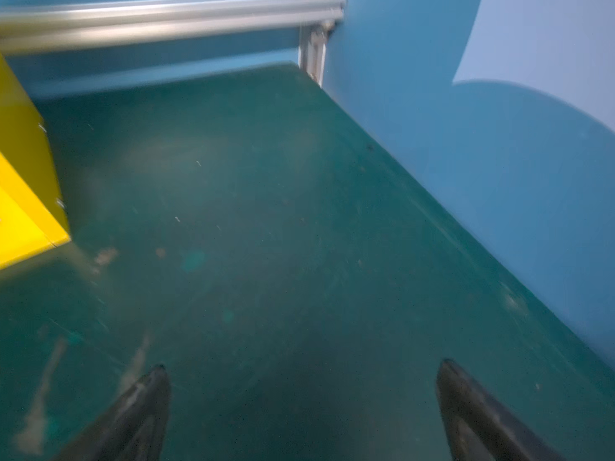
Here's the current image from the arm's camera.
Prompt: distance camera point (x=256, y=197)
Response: 274 mm

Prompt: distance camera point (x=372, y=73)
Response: 354 mm

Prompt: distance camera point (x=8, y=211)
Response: 223 mm

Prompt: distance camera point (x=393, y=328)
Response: 209 mm

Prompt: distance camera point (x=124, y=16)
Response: 303 mm

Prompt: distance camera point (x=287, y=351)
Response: 192 mm

